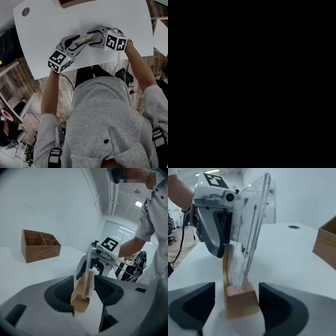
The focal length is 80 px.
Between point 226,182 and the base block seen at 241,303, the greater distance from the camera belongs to point 226,182.
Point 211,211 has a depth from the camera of 0.109 metres.
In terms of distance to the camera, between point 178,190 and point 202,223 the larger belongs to point 178,190.
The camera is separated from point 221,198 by 0.131 metres.
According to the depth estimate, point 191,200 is 0.178 metres from the camera.
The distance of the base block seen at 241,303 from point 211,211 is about 0.132 metres.
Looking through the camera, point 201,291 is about 0.070 metres away.
